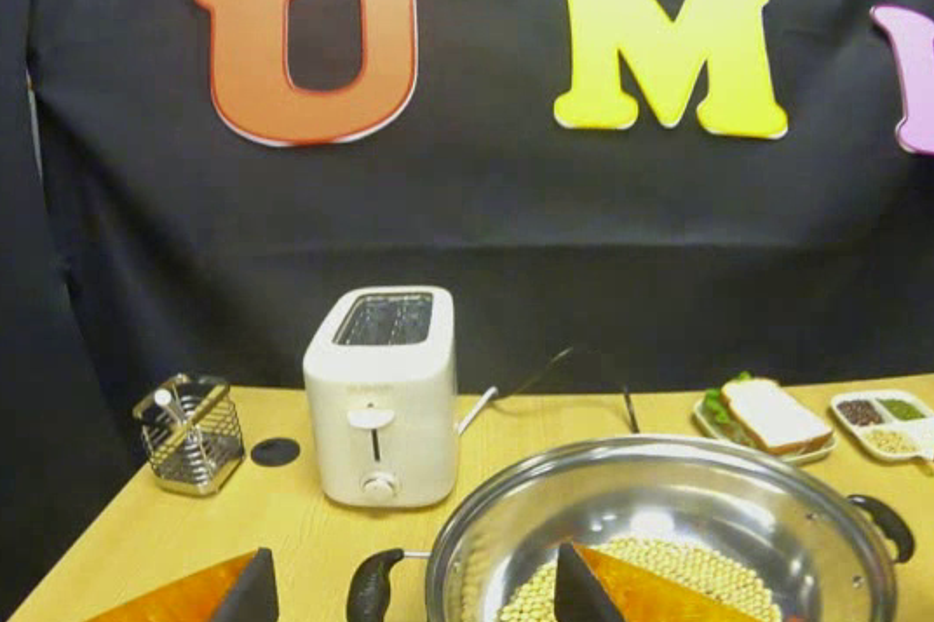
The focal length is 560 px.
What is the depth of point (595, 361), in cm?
73.8
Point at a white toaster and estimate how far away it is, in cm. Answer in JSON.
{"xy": [379, 391], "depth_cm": 41.8}
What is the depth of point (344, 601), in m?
0.356
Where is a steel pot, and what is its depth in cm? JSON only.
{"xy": [713, 504], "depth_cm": 32.2}
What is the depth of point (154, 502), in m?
0.456
